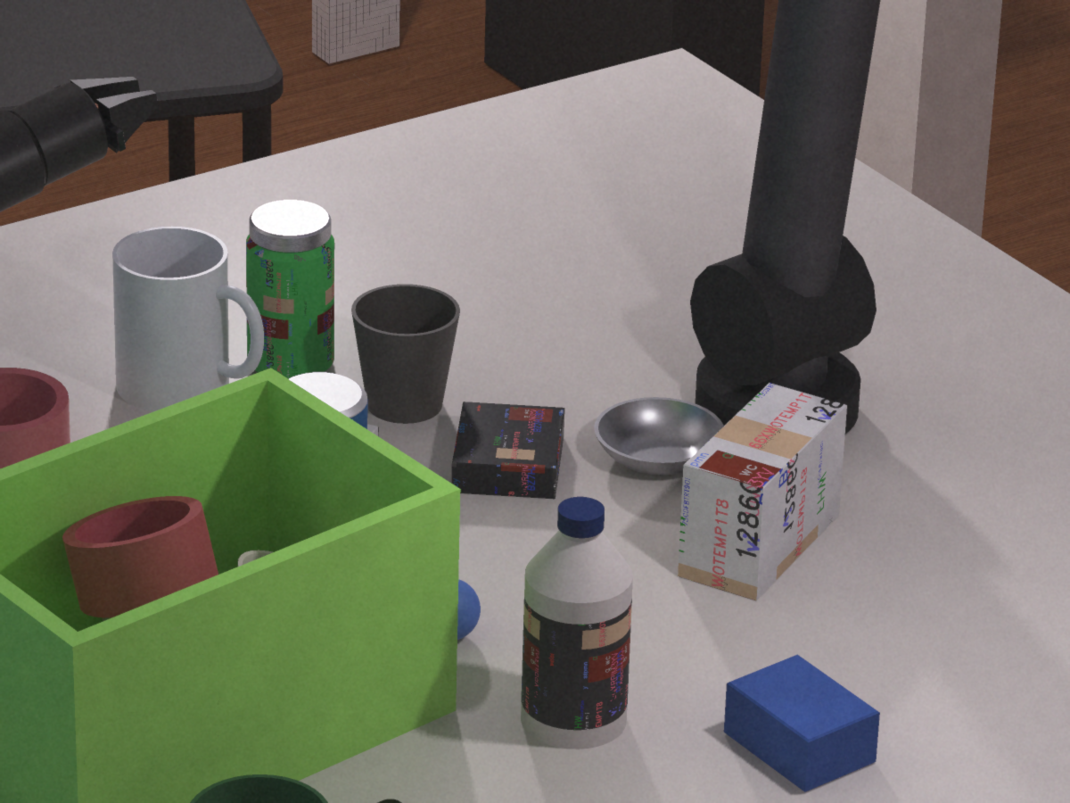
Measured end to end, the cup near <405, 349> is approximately 10 centimetres.
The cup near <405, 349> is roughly 7 centimetres across.
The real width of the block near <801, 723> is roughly 10 centimetres.
